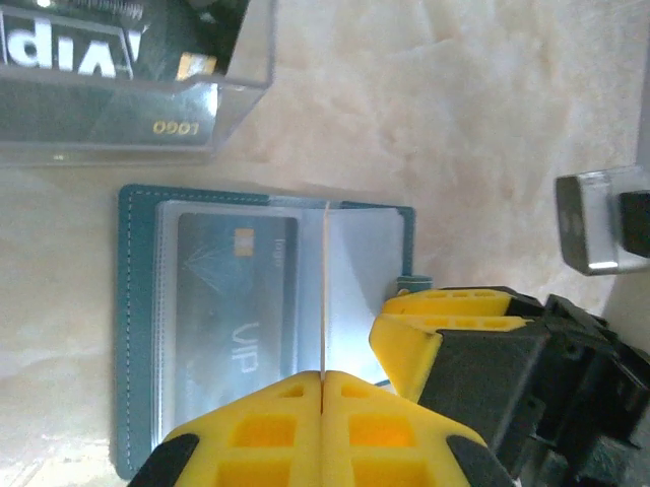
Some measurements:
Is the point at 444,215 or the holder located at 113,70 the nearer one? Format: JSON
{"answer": "holder located at 113,70"}
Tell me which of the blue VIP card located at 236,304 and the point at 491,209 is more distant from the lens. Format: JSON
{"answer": "point at 491,209"}
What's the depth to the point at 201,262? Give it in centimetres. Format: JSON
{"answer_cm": 14.7}
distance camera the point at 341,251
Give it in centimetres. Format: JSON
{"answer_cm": 19.0}
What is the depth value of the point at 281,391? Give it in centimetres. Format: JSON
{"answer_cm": 8.0}
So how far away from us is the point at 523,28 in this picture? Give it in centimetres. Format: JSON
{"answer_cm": 31.4}
